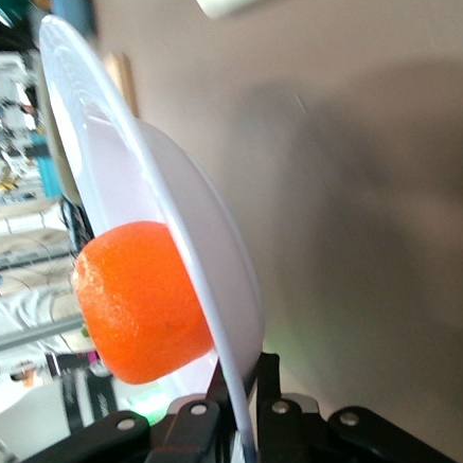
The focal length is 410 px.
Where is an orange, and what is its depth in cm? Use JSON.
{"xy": [143, 316], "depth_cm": 15.0}
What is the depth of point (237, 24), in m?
0.29
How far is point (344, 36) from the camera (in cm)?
20.0
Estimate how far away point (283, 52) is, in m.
0.25
